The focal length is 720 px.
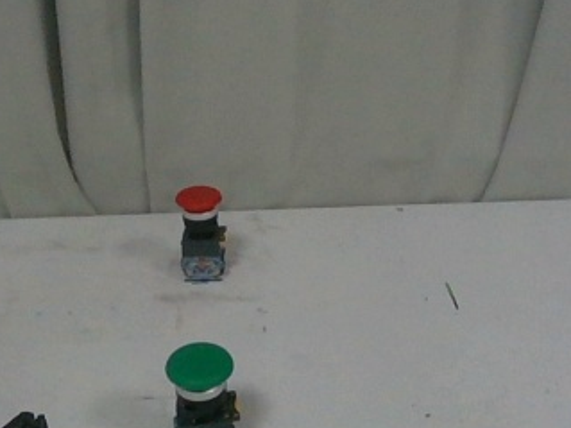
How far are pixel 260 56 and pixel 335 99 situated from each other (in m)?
0.080

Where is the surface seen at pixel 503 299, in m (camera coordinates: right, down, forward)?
(0.177, 0.071, 0.587)

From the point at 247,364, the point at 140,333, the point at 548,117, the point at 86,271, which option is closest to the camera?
the point at 247,364

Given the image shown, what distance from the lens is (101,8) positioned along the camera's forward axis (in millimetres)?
588

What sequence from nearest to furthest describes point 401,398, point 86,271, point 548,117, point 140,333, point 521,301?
1. point 401,398
2. point 140,333
3. point 521,301
4. point 86,271
5. point 548,117

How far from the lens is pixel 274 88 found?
2.116 ft

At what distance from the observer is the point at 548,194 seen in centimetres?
73.4

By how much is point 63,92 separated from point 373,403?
385 mm

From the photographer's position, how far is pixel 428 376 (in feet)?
1.648

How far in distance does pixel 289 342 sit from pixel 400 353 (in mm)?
82

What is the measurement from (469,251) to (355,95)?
0.175m

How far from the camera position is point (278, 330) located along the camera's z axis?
1.798 ft

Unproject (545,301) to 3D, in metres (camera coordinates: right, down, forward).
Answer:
(0.210, 0.072, 0.584)

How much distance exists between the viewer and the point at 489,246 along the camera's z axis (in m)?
0.662

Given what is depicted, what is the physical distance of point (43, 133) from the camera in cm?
64.9

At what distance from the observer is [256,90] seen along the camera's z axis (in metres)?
0.645

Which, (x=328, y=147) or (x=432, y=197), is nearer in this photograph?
(x=328, y=147)

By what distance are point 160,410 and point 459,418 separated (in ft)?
0.649

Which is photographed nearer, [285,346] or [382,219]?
[285,346]

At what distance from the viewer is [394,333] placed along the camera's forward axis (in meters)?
0.547

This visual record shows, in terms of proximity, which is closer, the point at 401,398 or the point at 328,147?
the point at 401,398

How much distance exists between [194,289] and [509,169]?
1.090 feet

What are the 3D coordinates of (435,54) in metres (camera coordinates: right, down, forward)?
(0.130, -0.138, 0.634)
